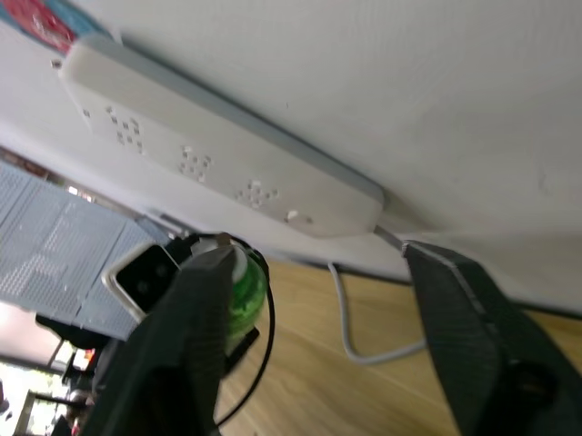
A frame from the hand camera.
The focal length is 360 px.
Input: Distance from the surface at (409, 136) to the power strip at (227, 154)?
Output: approx. 88 mm
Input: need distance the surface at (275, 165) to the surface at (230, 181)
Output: approx. 42 mm
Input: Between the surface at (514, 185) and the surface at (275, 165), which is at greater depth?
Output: the surface at (275, 165)
